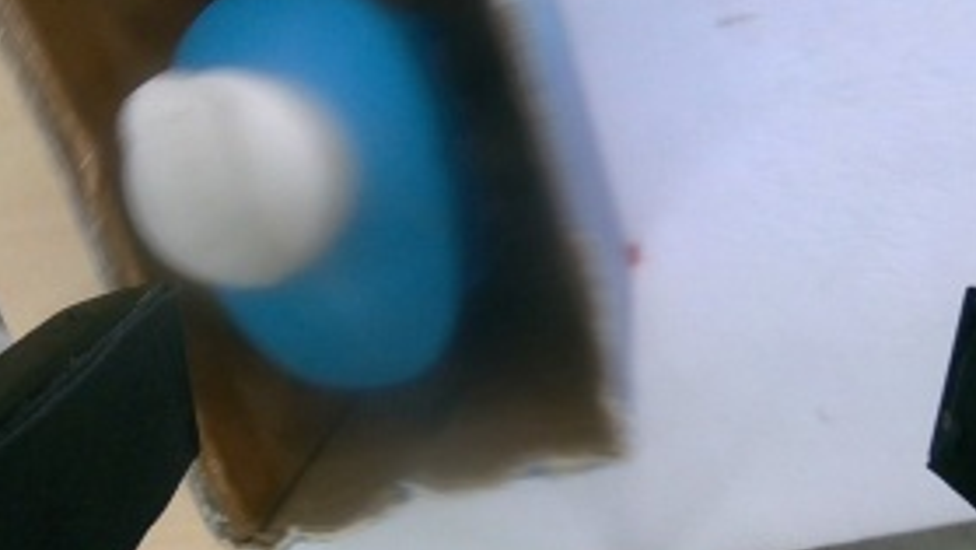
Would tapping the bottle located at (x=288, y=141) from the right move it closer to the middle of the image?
no
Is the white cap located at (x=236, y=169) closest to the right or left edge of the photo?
left
